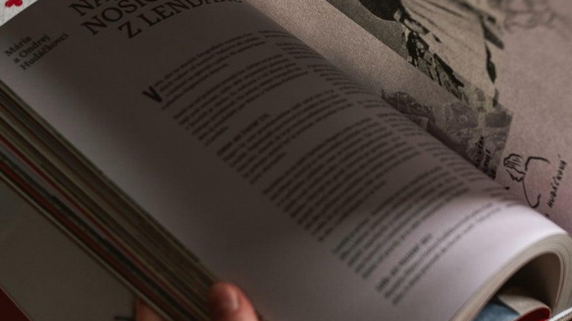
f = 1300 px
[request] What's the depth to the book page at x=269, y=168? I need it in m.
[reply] Seen from the camera, the book page at x=269, y=168 lies at a depth of 0.540 m.
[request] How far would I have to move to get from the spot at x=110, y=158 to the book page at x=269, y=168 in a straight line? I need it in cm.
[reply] A straight line from the spot at x=110, y=158 to the book page at x=269, y=168 would be 6.9 cm long.
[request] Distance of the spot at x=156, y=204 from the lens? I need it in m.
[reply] The range from the camera to the spot at x=156, y=204 is 0.535 m.
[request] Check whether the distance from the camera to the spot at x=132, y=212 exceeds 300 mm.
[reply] yes
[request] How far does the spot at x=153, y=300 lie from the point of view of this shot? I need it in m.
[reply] Measured from the camera, the spot at x=153, y=300 is 0.548 m away.
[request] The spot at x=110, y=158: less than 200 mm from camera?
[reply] no
